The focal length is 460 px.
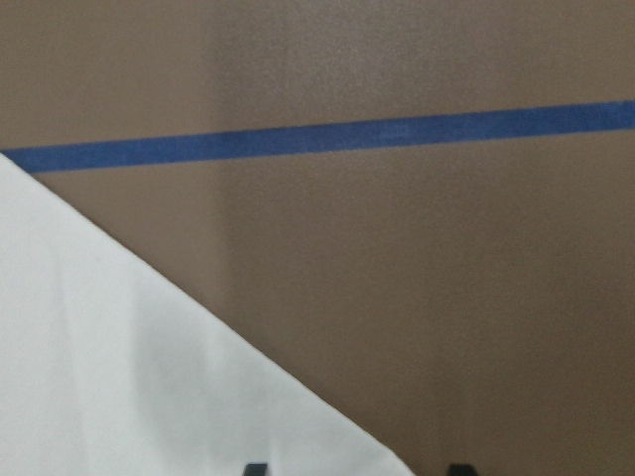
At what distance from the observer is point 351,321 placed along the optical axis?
0.510 feet

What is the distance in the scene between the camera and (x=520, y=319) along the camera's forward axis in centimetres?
15.1

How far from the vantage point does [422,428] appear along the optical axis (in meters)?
0.151

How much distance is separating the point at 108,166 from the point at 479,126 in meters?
0.133

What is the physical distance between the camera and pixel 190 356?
158 millimetres

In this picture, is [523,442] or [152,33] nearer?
[523,442]

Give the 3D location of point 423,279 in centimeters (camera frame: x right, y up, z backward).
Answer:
(3.5, -1.4, -15.5)

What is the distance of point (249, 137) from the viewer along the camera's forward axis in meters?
0.164

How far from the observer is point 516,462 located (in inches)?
5.80

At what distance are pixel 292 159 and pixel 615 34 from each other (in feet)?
0.394

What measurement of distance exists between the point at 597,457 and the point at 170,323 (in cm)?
14.7

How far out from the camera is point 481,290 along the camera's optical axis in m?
0.153

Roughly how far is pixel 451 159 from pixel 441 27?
4.8 centimetres

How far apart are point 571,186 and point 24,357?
7.84 inches

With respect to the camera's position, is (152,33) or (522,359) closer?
(522,359)

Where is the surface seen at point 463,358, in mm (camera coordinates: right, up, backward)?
(48, -40, -152)

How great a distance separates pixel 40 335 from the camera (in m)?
0.163

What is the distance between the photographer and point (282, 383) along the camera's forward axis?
0.155 meters

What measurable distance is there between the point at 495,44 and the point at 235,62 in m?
0.093

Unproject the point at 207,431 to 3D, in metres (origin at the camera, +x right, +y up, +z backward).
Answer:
(-0.037, -0.066, -0.155)
